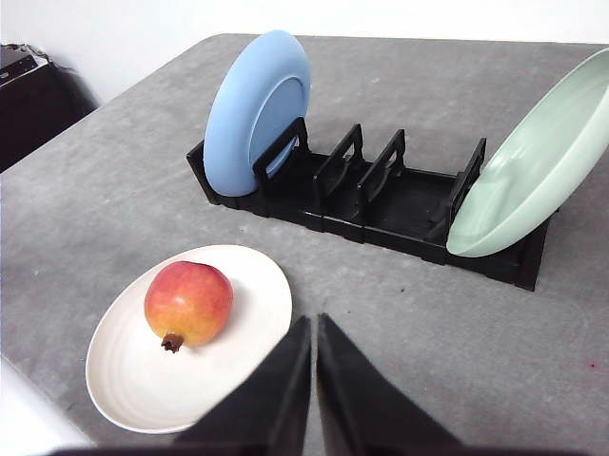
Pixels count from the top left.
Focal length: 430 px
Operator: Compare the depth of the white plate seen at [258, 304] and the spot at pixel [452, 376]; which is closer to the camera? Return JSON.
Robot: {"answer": "spot at pixel [452, 376]"}
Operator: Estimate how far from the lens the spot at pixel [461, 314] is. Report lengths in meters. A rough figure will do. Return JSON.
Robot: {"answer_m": 0.38}
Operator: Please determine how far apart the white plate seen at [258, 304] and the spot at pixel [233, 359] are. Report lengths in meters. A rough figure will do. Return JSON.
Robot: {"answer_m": 0.06}
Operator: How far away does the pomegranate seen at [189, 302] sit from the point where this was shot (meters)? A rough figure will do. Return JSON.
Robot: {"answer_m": 0.38}
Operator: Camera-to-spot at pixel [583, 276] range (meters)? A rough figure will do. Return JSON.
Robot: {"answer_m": 0.38}
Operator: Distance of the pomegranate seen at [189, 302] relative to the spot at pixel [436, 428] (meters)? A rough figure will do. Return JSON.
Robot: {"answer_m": 0.34}
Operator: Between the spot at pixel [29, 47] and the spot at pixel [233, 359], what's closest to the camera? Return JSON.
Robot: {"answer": "spot at pixel [233, 359]"}
